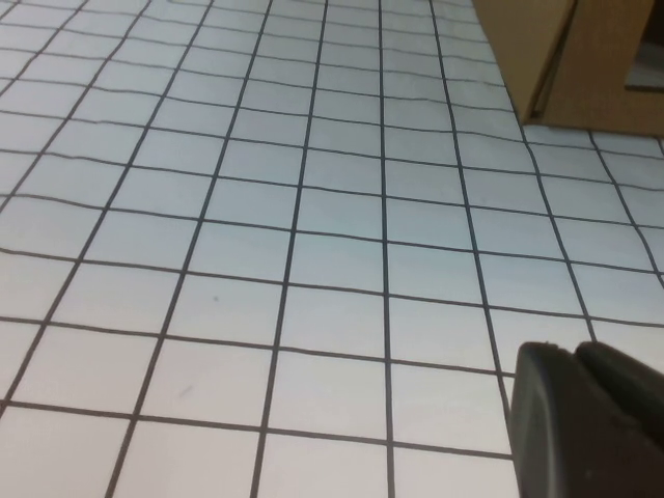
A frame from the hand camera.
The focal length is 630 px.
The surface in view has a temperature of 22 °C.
Work out how far the spot at pixel (447, 55) is from the gridded counter at (310, 208).
=> 9.1 inches
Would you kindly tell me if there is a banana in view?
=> No, there is no banana in view.
What's the z-distance of the gridded counter at (310, 208) from the camera?
=> 13.3 inches
Does the camera see the spot at pixel (424, 44) from a shorter distance than the spot at pixel (18, 354)?
=> no
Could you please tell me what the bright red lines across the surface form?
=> The lines are dark rather than red, and they form a grid.
Distance of the spot at pixel (447, 55) from the lens?
=> 19.6 inches
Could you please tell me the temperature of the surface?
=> 22 °C
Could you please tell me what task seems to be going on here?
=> Unclear; no object is being handled
